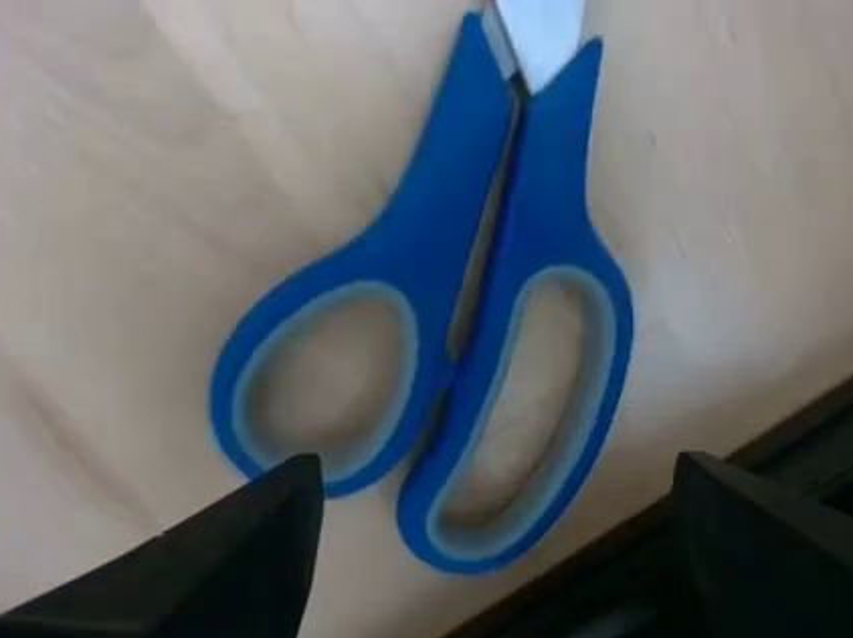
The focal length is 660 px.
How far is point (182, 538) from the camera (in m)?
0.074
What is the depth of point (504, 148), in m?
0.117
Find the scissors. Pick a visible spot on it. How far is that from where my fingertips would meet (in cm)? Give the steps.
Where the fingertips would meet: pixel (495, 480), depth ≈ 10.9 cm
Scissors: pixel (508, 122), depth ≈ 11.5 cm
Forward = object depth - fingertip depth = 11.5 - 10.9 = 0.6 cm
Right of the fingertips ≈ 0.3 cm
Down from the fingertips ≈ -6.2 cm
Straight-line distance = sqrt(forward^2 + right^2 + down^2) = sqrt(0.6^2 + 0.3^2 + (-6.2)^2) = 6.2 cm
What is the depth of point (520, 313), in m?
0.126
